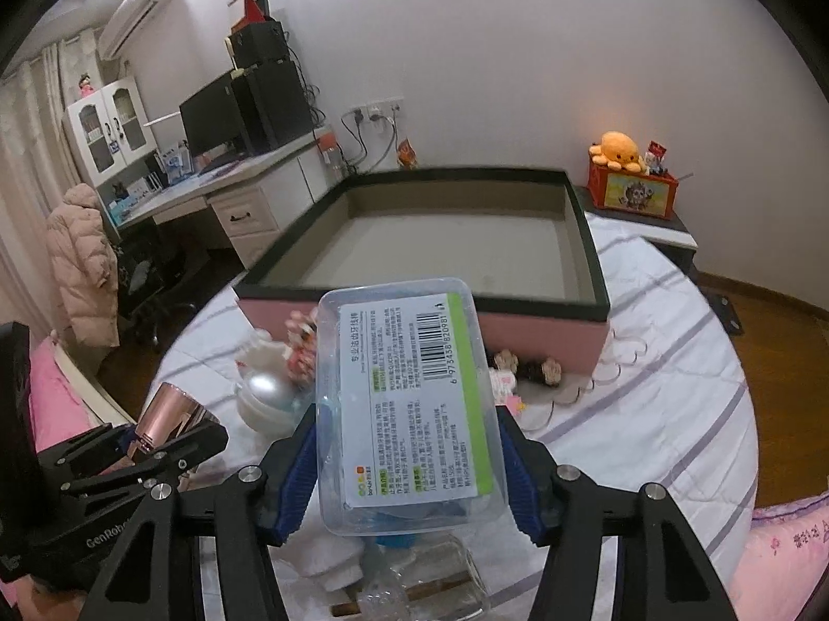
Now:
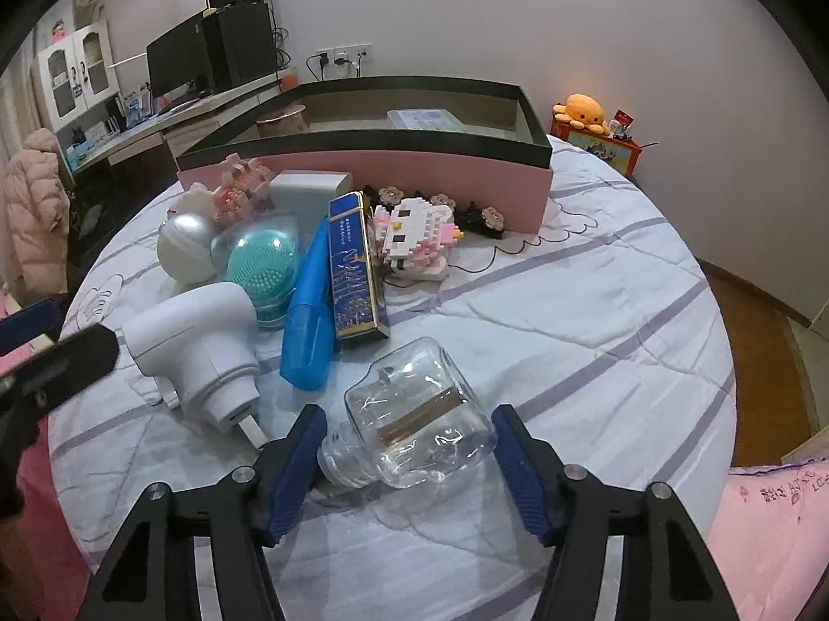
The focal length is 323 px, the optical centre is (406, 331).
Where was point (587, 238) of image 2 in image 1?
[637, 369]
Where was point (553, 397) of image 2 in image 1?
hidden
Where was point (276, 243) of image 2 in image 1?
hidden
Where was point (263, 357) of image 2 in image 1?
hidden
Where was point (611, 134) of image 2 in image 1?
[647, 170]
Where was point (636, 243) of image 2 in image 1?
[682, 363]
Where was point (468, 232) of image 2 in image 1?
[528, 385]
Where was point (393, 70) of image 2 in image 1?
[429, 123]
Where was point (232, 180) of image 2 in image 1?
[301, 342]
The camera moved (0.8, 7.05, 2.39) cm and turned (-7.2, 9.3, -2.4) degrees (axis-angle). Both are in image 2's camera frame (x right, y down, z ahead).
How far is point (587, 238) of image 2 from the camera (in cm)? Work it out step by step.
Match in image 1: (637, 369)
Lens distortion: too large to triangulate
Depth ~ 18.3 cm
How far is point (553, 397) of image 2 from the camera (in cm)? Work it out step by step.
Match in image 1: hidden, so can't triangulate
Depth ~ 11.9 cm
